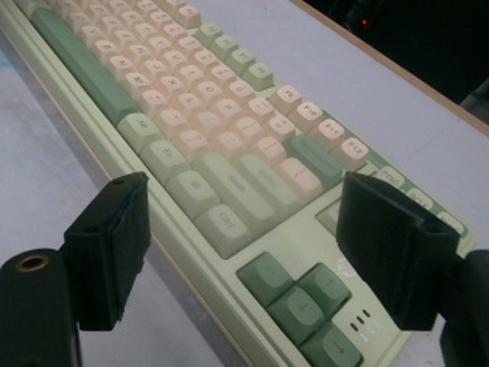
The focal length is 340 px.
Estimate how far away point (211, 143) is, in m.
0.189
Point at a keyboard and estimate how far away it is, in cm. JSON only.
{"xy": [179, 109], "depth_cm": 20.0}
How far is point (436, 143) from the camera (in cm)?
32.6
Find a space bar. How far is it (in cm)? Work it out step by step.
Location: (102, 87)
Edges: (72, 73), (92, 56)
Apparent size = sqrt((92 - 72)^2 + (73 - 56)^2) = 26 px
True size: about 1.6 cm
Depth = focal length * true size / apparent size = 340 * 1.6 / 26 = 20.9 cm
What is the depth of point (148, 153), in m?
0.170
